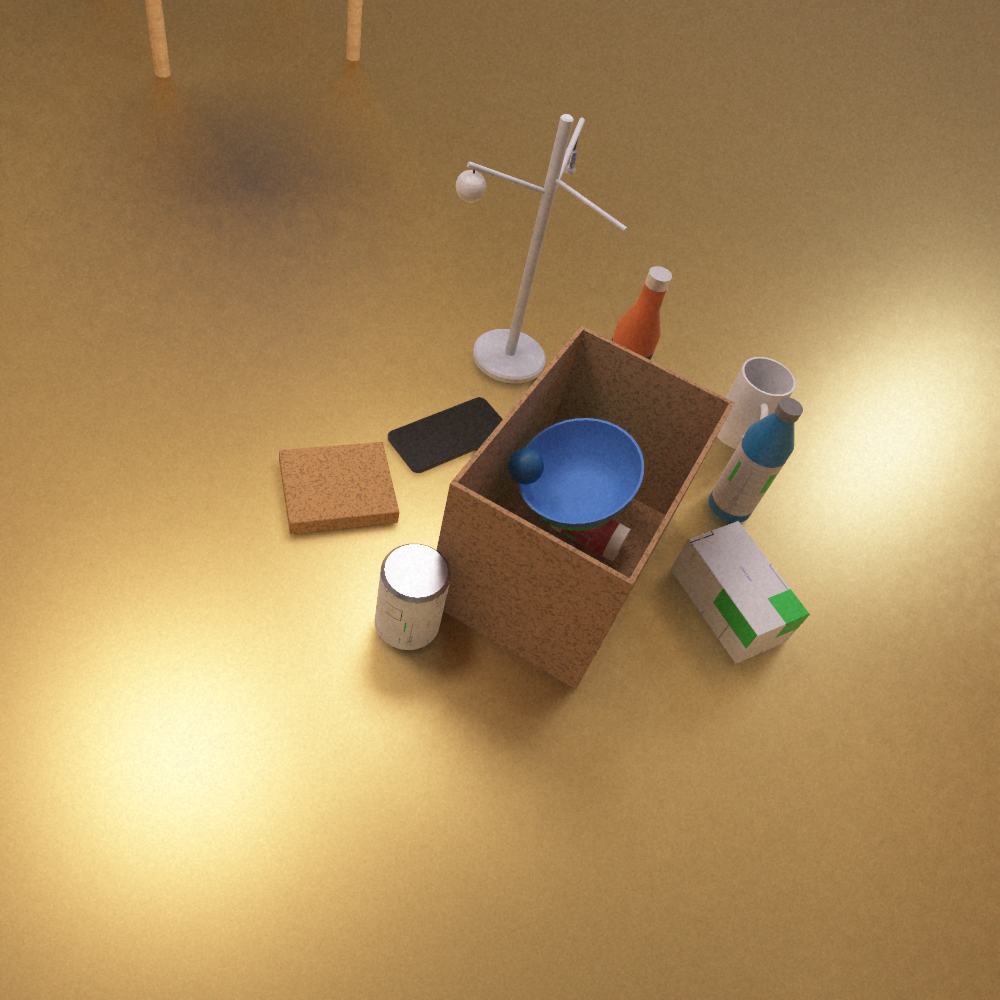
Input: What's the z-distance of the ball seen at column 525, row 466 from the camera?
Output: 37.0 inches
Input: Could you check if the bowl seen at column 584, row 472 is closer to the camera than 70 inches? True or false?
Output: True
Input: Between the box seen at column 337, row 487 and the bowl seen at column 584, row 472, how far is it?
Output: 11.9 inches
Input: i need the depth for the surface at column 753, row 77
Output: 80.5 inches
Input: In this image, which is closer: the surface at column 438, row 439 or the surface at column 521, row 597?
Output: The surface at column 521, row 597
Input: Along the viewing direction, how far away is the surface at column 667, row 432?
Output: 41.7 inches
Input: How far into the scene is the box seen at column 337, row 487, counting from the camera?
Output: 41.9 inches
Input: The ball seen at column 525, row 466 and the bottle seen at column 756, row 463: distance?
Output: 12.8 inches
